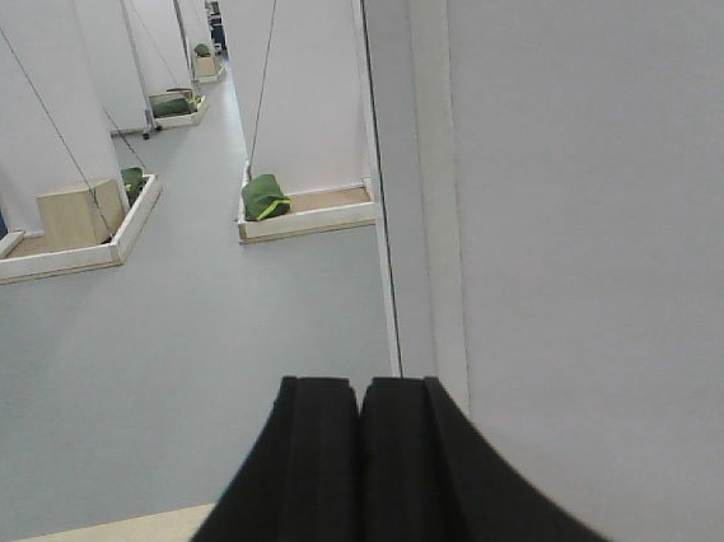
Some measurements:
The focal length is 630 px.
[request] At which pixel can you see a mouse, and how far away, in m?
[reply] Not visible.
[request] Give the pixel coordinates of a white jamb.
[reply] (416,225)
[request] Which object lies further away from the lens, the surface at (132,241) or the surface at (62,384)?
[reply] The surface at (132,241).
